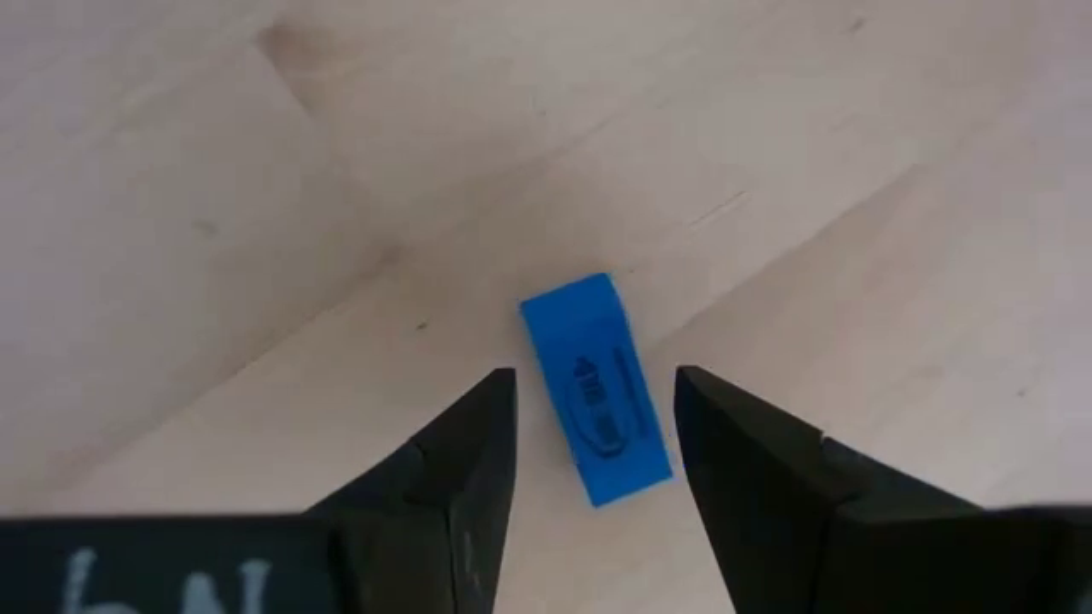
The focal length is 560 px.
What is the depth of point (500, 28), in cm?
10.6
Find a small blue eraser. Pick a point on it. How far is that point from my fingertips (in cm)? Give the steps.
Where the fingertips would meet: pixel (598, 399), depth ≈ 10.9 cm
Small blue eraser: pixel (574, 316), depth ≈ 11.5 cm
Ahead = object depth − fingertip depth = 11.5 − 10.9 = 0.6 cm
Right of the fingertips ≈ -0.5 cm
Down from the fingertips ≈ -1.6 cm
Straight-line distance = √(ahead² + right² + down²) = √(0.6² + (-0.5)² + (-1.6)²) = 1.8 cm
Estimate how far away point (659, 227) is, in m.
0.120
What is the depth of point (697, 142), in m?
0.117
